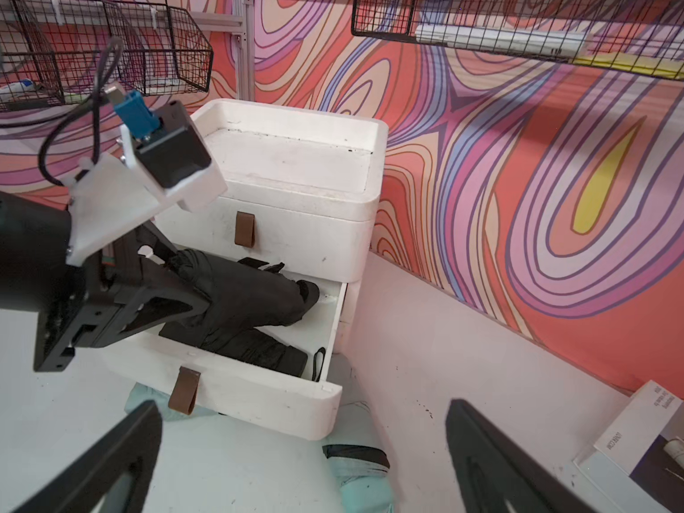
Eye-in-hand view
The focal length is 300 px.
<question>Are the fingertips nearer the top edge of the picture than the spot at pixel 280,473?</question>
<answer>Yes.</answer>
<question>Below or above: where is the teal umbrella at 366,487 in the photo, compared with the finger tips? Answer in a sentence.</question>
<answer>The teal umbrella at 366,487 appears below the finger tips in the photo.</answer>
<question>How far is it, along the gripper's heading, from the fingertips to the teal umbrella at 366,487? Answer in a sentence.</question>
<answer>In the pointing direction, the distance still to close between the jaws and the teal umbrella at 366,487 is 10.3 centimetres.</answer>
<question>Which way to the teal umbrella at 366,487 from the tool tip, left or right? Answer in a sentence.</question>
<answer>Relative to my fingers, the teal umbrella at 366,487 is on my right.</answer>
